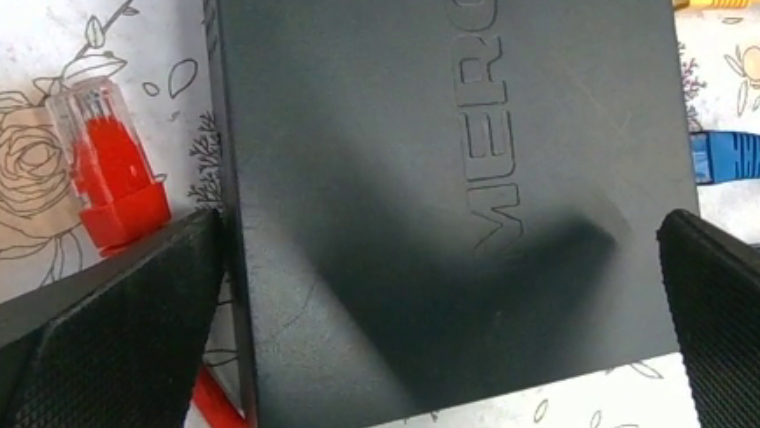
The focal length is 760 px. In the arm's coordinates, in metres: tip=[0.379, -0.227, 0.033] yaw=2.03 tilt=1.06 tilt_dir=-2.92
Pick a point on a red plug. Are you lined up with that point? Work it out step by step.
Red plug: pixel (125, 202)
Spot straight below the gripper: (444, 218)
Error right in the picture ≈ -0.059 m
Error up in the picture ≈ 0.002 m
Picture right, in the arm's axes = (cos(yaw), sin(yaw)) = (cos(2.03), sin(2.03)) = (-0.443, 0.896)
Picture up, in the arm's axes = (-sin(yaw), cos(yaw)) = (-0.896, -0.443)
Move = error right × picture right + error up × picture up = -0.059 × (-0.443, 0.896) + 0.002 × (-0.896, -0.443) = (0.024, -0.054) m
Goal = tip + move = (0.379, -0.227) + (0.024, -0.054) = (0.403, -0.281) m
Distance to move = √(0.024² + (-0.054)²) = 0.059 m
Lined up (within 0.02 m)? 0.059 ≥ 0.02, so no
